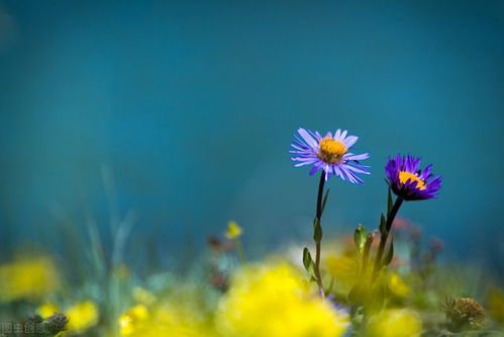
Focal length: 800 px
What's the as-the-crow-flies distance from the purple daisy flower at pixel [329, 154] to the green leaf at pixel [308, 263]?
about 0.051 m
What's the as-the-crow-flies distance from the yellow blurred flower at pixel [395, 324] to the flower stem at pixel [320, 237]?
about 0.057 m
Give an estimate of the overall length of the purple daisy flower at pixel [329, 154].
about 0.037 m
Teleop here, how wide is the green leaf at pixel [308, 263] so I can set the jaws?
about 0.004 m
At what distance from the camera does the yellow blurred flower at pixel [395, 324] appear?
about 0.302 m
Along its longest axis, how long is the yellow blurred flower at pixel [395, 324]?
about 0.021 m
